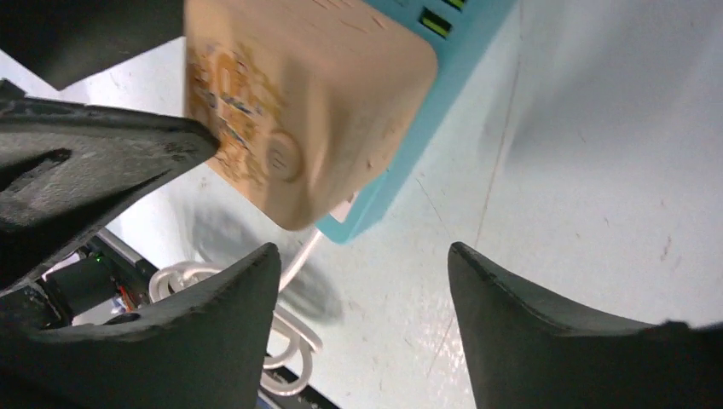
range to the blue power strip from gripper tips	8.7 cm.
